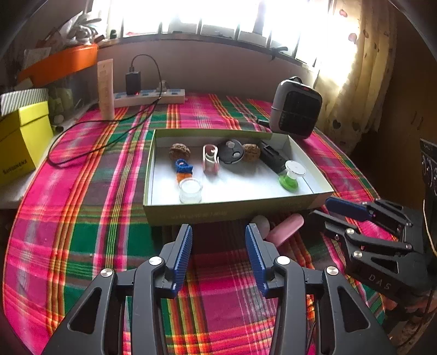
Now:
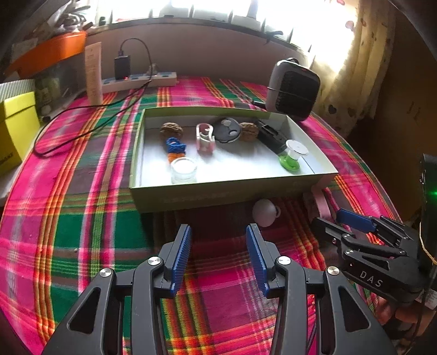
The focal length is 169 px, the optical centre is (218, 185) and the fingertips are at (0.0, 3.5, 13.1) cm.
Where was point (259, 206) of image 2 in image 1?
[257, 220]
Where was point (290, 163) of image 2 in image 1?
[289, 182]
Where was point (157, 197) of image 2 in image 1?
[167, 213]
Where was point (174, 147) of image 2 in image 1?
[182, 168]
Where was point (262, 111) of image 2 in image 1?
[265, 132]
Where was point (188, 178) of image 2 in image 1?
[194, 197]
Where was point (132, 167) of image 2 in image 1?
[144, 185]
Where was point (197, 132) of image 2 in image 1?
[203, 153]
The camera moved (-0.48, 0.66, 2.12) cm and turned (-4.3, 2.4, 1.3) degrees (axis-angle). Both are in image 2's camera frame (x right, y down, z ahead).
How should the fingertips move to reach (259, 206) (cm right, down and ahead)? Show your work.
Match in image 1: (257, 220)
Lens distortion: small
Without the rotation = (257, 220) rotated by (4.3, -2.4, -1.3) degrees = (250, 206)
Disparity in x = 250 - 259 = -9 px, too small to triangulate
Depth ≈ 15.0 cm
Right of the camera ≈ 3.8 cm
Down from the camera ≈ 2.0 cm
From the fingertips = (right, down, depth) - fingertips = (3.8, 2.0, 15.0) - (0.0, 3.5, 13.1) = (3.8, -1.5, 1.9) cm
Would the fingertips close on that exact spot? no
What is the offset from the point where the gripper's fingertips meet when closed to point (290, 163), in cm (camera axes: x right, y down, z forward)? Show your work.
Match in image 1: (289, 182)
Lens distortion: small
Without the rotation = (289, 182) rotated by (4.3, -2.4, -1.3) degrees = (281, 168)
Disparity in x = 281 - 290 = -9 px, too small to triangulate
Depth ≈ 21.9 cm
Right of the camera ≈ 10.0 cm
Down from the camera ≈ -3.1 cm
From the fingertips = (right, down, depth) - fingertips = (10.0, -3.1, 21.9) - (0.0, 3.5, 13.1) = (10.0, -6.6, 8.8) cm
Would the fingertips close on that exact spot? no
